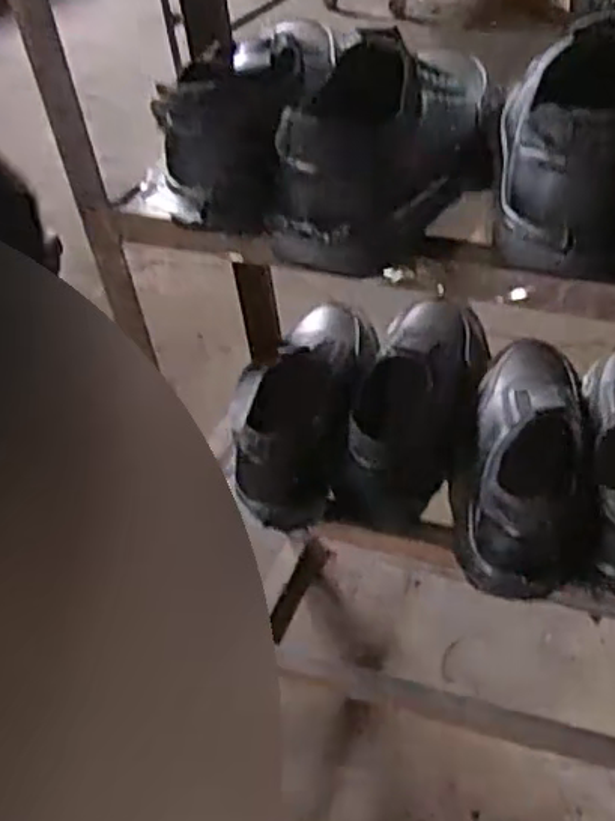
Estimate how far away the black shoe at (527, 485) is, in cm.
75.0
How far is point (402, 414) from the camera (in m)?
0.755
